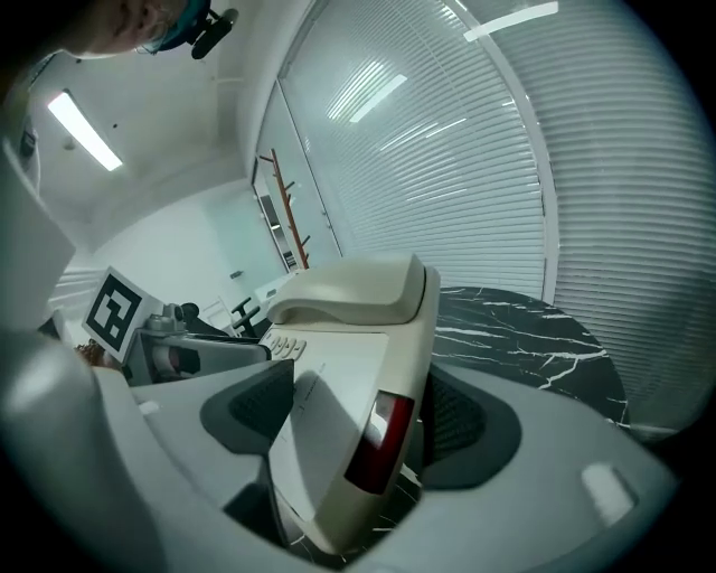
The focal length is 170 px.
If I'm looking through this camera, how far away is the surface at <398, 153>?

56.8 centimetres

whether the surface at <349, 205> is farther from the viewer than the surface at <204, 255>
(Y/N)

N

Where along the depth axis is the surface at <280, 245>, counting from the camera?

297.0 centimetres

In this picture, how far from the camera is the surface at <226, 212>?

237.2 centimetres

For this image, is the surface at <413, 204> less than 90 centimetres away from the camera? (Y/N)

Y

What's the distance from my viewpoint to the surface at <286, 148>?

111.7 centimetres

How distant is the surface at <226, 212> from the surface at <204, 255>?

83.9 centimetres

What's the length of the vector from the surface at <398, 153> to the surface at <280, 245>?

288.9 centimetres

